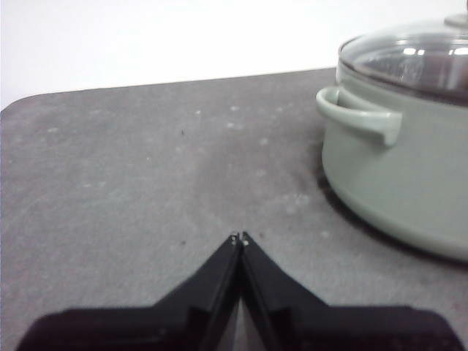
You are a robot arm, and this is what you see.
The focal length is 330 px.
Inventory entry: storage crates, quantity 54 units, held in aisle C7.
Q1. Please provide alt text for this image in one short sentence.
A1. A lidded pot stands on a grey surface beyond a dark gripper.

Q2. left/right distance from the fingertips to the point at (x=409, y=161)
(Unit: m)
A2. right: 0.122 meters

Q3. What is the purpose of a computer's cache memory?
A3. It stores frequently used data so that the processor can access it quickly.

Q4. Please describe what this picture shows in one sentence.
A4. The picture shows a pale grey-green pot with a transparent lid on a grey speckled surface, with the dark fingers of a gripper in the foreground.

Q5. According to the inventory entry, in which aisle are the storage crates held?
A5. Aisle C7.

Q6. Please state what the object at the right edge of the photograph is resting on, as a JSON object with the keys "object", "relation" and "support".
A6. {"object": "pale pot with a transparent lid", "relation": "on", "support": "grey speckled surface"}

